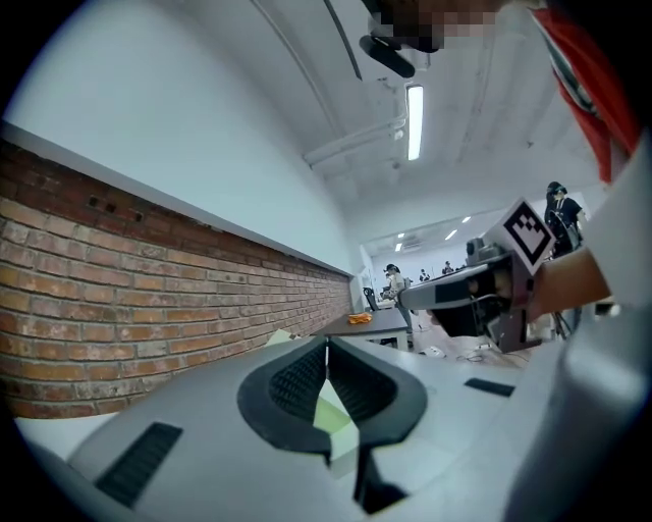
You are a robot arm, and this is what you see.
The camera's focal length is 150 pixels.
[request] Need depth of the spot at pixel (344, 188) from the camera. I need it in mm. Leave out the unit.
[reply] 2899
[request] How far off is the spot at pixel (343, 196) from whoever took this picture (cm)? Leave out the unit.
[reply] 316
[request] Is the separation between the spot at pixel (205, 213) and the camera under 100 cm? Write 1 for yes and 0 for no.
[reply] 1
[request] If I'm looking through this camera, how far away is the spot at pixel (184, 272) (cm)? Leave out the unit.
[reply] 50
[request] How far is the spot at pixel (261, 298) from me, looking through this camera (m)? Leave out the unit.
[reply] 0.88
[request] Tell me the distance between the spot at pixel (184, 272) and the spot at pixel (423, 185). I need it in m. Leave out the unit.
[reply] 3.93
